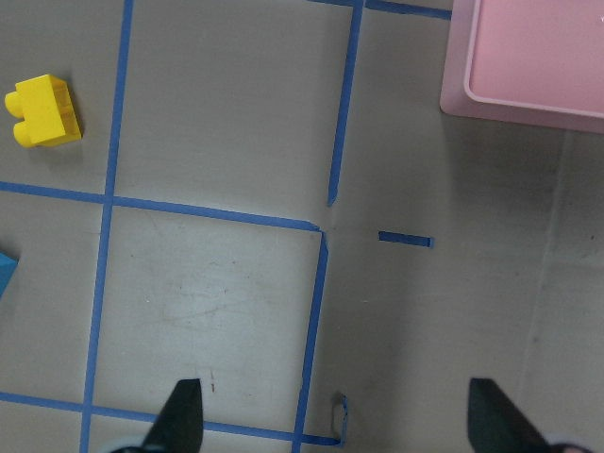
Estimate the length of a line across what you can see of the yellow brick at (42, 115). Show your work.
Physical span ~ 6.8 cm
Opposite edges: (32, 79), (52, 147)
Apparent span = sqrt((52 - 32)**2 + (147 - 79)**2) = 71 px
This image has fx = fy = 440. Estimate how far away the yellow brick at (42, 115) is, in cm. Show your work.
Distance from the camera = focal length * physical span / apparent span = 440 * 6.8 / 71 = 42.1 cm
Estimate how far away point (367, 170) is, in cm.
47.3
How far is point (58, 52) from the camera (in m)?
0.470
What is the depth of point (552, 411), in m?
0.489
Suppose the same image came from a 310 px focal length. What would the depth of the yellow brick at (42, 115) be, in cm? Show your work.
Distance from the camera = focal length * physical span / apparent span = 310 * 6.8 / 71 = 29.7 cm
